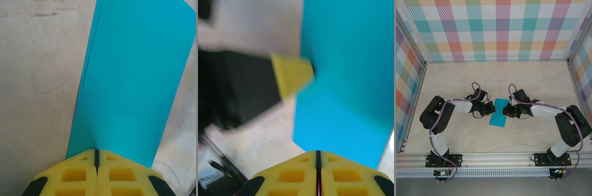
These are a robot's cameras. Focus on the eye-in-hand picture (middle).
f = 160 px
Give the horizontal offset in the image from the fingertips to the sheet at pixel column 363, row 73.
Right by 3.2 centimeters
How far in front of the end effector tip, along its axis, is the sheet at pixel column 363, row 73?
4.3 centimeters
